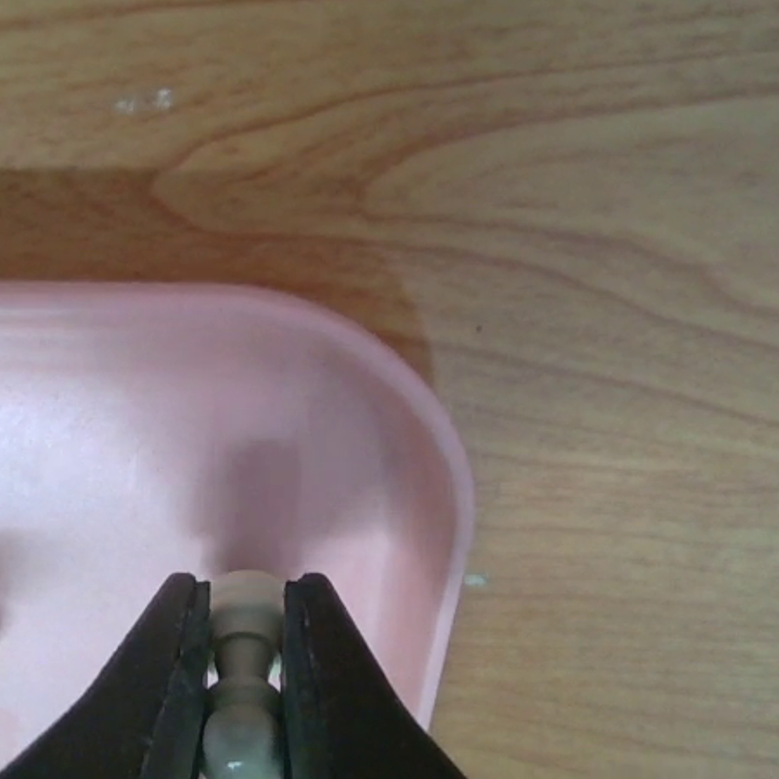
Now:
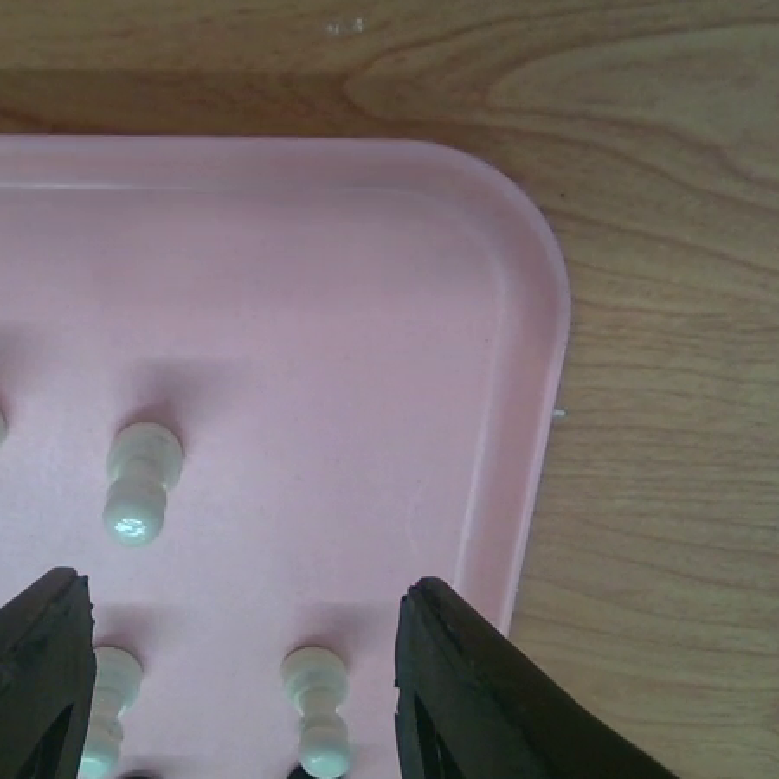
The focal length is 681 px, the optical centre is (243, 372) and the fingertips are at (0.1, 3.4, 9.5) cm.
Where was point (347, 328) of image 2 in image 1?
[186, 497]
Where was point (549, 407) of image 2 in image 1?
[450, 615]
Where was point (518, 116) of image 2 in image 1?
[411, 226]
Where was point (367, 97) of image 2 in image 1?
[188, 201]
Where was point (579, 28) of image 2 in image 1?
[499, 102]
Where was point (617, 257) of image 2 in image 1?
[555, 404]
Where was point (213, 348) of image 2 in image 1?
[16, 516]
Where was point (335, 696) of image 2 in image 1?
out of view
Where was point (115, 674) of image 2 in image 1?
out of view
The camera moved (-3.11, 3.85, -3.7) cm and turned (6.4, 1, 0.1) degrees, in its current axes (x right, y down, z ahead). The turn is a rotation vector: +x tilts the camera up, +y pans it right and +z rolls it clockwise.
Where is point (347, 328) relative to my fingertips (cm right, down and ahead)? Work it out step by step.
Match in image 1: (186, 497)
Lens distortion: small
With the camera's turn undone = (186, 497) rotated by (-6.4, -1, -0.1) degrees = (173, 578)
Parallax in y = 578 - 328 = 250 px
Pixels from centre = 578 - 372 = 206 px
Depth = (focal length · move down - pixels from centre · move ahead) / parallax = (681 · 3.85 - 206 · (-3.7)) / 250 = (2621.85 - (-762.2)) / 250 = 3384.05 / 250 = 13.5 cm
Right of the camera = (x - centre x) · depth / focal length = (347 - 243) · 13.5 / 681 = 2.1 cm
Down from the camera = (y - centre y) · depth / focal length = (328 - 372) · 13.5 / 681 = -0.9 cm
From the fingertips = (right, down, depth) - fingertips = (2.1, -0.9, 13.5) - (0.1, 3.4, 9.5) = (2.0, -4.3, 4.0) cm
Would the fingertips close on that exact spot? no
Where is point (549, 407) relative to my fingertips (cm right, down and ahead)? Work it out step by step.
Match in image 1: (450, 615)
Lens distortion: small
With the camera's turn undone = (450, 615) rotated by (-6.4, -1, -0.1) degrees = (447, 703)
Parallax in y = 703 - 407 = 296 px
Pixels from centre = 703 - 372 = 331 px
Depth = (focal length · move down - pixels from centre · move ahead) / parallax = (681 · 3.85 - 331 · (-3.7)) / 296 = (2621.85 - (-1224.7)) / 296 = 3846.55 / 296 = 13.0 cm
Right of the camera = (x - centre x) · depth / focal length = (549 - 243) · 13.0 / 681 = 5.8 cm
Down from the camera = (y - centre y) · depth / focal length = (407 - 372) · 13.0 / 681 = 0.7 cm
From the fingertips = (right, down, depth) - fingertips = (5.8, 0.7, 13.0) - (0.1, 3.4, 9.5) = (5.7, -2.7, 3.5) cm
Would the fingertips close on that exact spot? no
